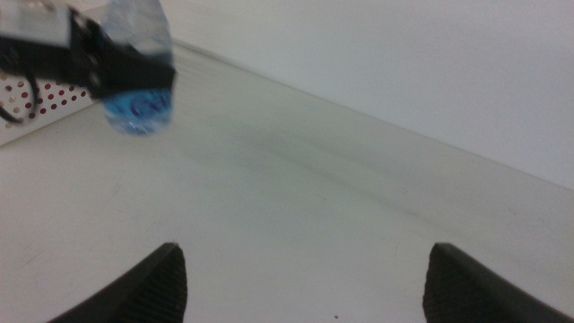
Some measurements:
Should the TCP slide left or right to align with the bottle? left
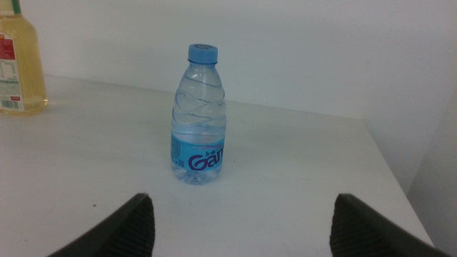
Should the TCP slide left or right to align with the bottle at column 198, row 108? left
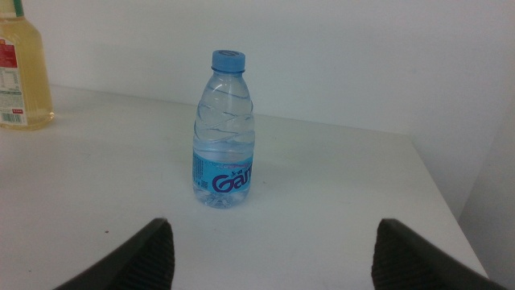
Should the TCP slide left or right to align with the bottle at column 224, row 122? left
